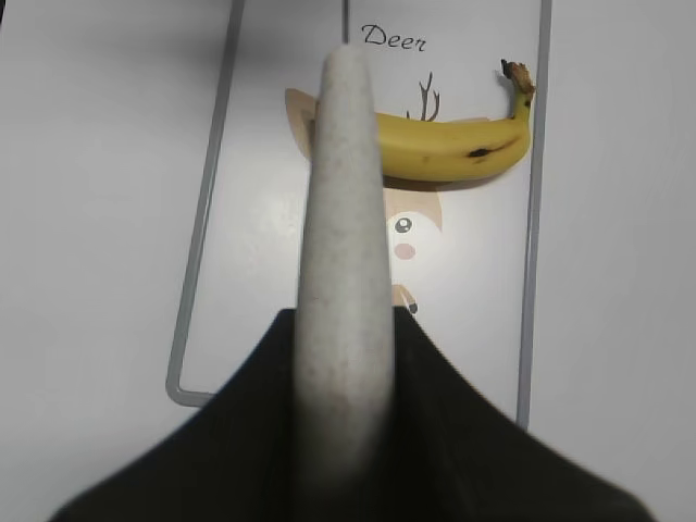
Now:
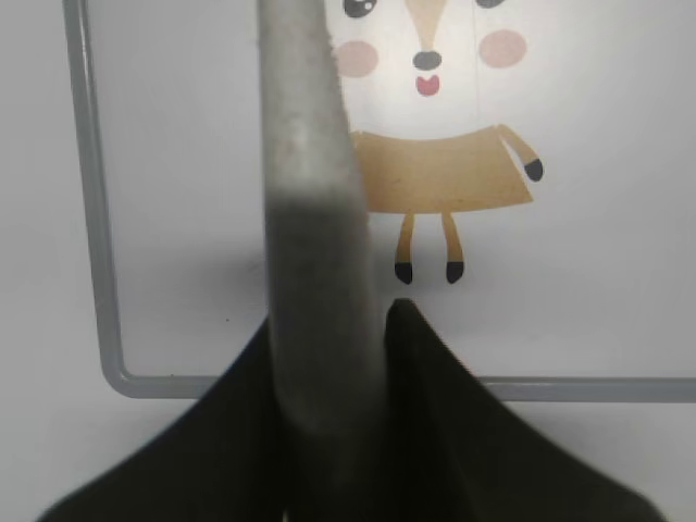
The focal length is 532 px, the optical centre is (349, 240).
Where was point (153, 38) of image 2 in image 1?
[246, 213]
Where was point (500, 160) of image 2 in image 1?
[399, 300]
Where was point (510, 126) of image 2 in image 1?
[405, 286]
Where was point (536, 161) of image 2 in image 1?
[414, 304]
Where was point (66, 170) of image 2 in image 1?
[177, 266]
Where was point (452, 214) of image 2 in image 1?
hidden
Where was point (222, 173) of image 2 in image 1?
[263, 282]
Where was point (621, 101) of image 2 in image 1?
[452, 284]
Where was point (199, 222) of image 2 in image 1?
[244, 305]
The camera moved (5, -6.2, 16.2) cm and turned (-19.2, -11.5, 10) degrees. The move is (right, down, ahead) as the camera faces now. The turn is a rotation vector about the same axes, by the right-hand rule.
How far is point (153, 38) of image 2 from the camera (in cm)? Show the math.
Same point in image 1: (246, 213)
Lens distortion: small
Without the rotation = (246, 213) rotated by (19.2, 11.5, -10) degrees = (332, 37)
Shift in x = 332 - 153 = 179 px
Pixels from centre = 332 - 349 = -17 px
Depth = (focal length * move right - pixels from centre * move ahead) / shift = (532 * 5 - (-17) * 16.2) / 179 = (2660 - (-275.4)) / 179 = 2935.4 / 179 = 16.4 cm
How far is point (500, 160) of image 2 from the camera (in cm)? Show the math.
Same point in image 1: (399, 300)
Lens distortion: small
Without the rotation = (399, 300) rotated by (19.2, 11.5, -10) degrees = (507, 98)
Shift in y = 98 - 160 = -62 px
Pixels from centre = 98 - 240 = -142 px
Depth = (focal length * move down - pixels from centre * move ahead) / shift = (532 * (-6.2) - (-142) * 16.2) / (-62) = (-3298.4 - (-2300.4)) / (-62) = -998 / (-62) = 16.1 cm
